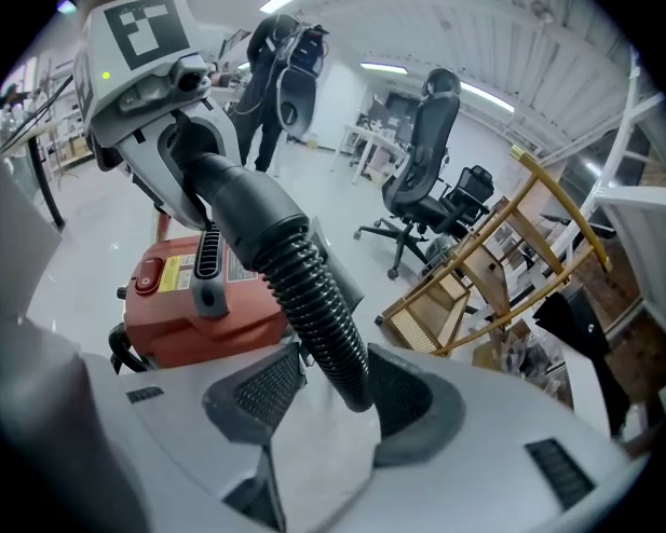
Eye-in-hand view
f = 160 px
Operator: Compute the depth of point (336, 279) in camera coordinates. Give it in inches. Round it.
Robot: 11 inches
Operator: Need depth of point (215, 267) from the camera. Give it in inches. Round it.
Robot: 6 inches
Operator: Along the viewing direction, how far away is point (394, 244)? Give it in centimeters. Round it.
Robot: 133 centimeters
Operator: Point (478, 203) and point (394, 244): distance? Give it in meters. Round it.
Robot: 0.75 meters
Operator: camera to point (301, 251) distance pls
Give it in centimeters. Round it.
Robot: 9 centimeters
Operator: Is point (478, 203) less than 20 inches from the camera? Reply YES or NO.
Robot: NO
